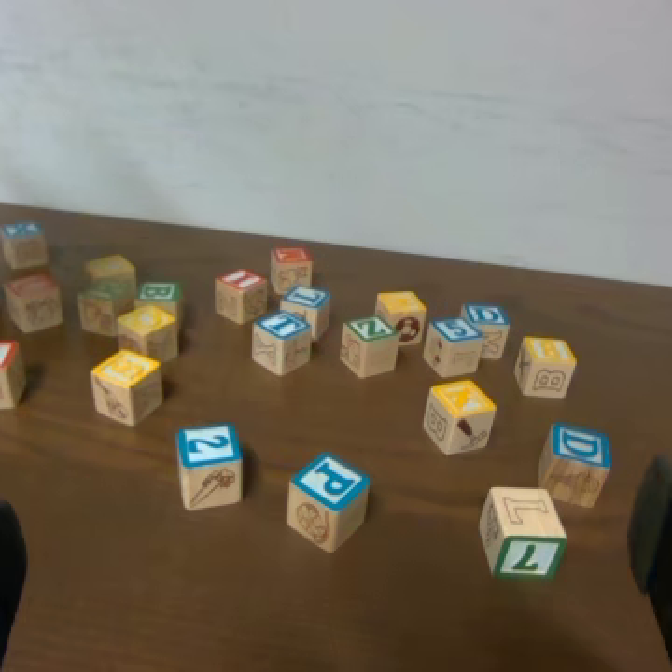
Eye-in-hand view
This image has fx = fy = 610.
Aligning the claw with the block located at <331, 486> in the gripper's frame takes 3 mm to the right and 118 mm down.
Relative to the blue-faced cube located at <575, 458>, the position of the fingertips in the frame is lower.
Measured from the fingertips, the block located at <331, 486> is 202 mm away.
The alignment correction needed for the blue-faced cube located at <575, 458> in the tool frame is 135 mm to the right and 125 mm down.
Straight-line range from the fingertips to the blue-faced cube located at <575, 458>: 269 mm.
